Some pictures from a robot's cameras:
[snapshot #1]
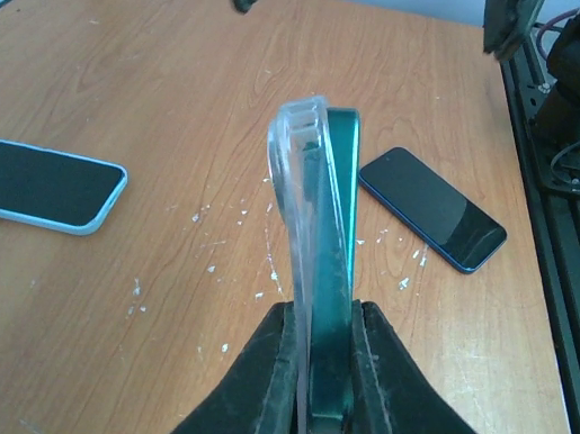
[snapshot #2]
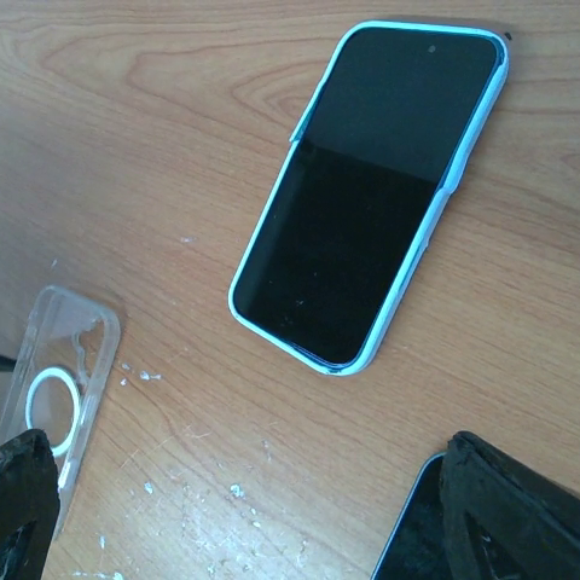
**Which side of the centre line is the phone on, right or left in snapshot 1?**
right

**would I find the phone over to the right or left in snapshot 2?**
right

